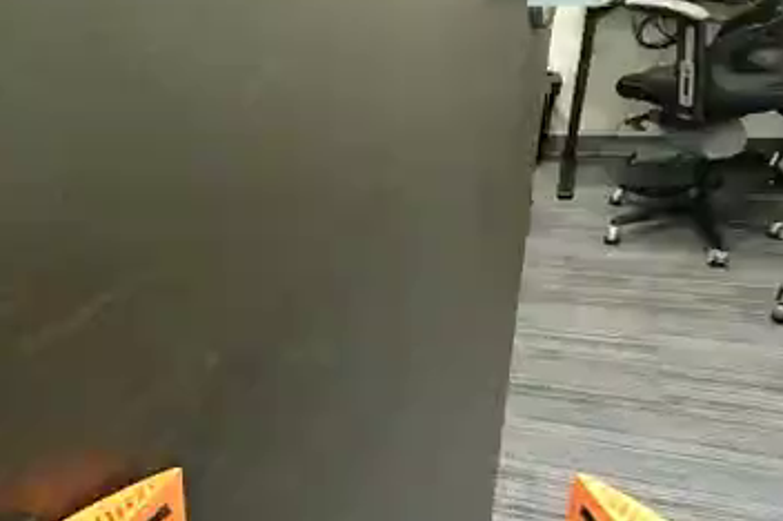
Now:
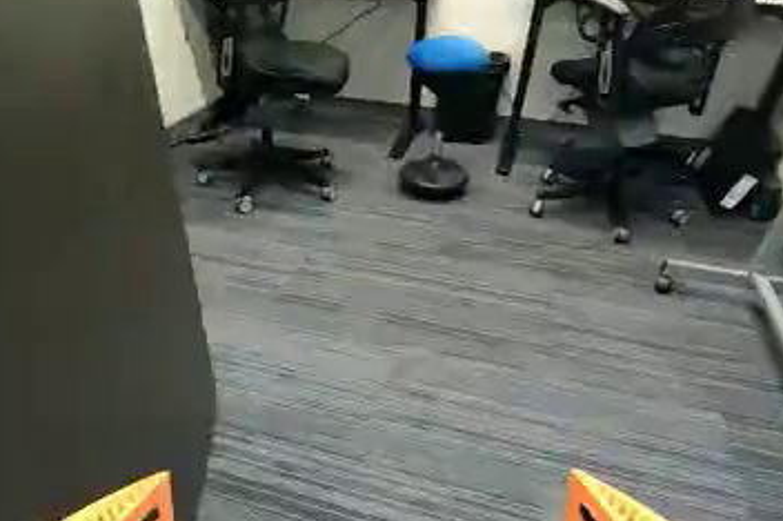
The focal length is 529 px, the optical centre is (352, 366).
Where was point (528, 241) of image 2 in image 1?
[610, 274]
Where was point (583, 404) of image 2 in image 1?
[717, 473]
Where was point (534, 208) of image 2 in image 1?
[610, 235]
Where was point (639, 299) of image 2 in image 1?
[755, 333]
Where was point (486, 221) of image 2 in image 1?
[556, 255]
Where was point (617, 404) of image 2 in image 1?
[758, 470]
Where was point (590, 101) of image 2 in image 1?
[669, 115]
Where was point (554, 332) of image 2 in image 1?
[663, 383]
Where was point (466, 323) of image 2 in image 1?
[557, 380]
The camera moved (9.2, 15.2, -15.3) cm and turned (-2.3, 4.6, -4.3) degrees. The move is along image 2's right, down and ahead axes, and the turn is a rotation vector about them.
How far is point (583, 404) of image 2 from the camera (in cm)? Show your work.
In image 1: (717, 473)
Lens distortion: small
With the camera's turn undone = (717, 473) rotated by (2.3, -4.6, 4.3) degrees = (647, 470)
Disparity in y = 470 − 404 = 66 px
Pixels from centre = 470 − 366 = 104 px
Depth = (focal length × move down − pixels from centre × move ahead) ÷ disparity = (529 × 15.2 − 104 × (-15.3)) ÷ 66 = (8040.8 − (-1591.2)) ÷ 66 = 9632 ÷ 66 = 145.9 cm
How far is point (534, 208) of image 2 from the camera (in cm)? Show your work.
In image 1: (610, 235)
Lens distortion: small
With the camera's turn undone = (610, 235) rotated by (2.3, -4.6, 4.3) degrees = (571, 235)
Disparity in x = 571 − 534 = 37 px
Pixels from centre = 571 − 352 = 219 px
Depth = (focal length × move right − pixels from centre × move ahead) ÷ disparity = (529 × 9.2 − 219 × (-15.3)) ÷ 37 = (4866.8 − (-3350.7)) ÷ 37 = 8217.5 ÷ 37 = 222.1 cm
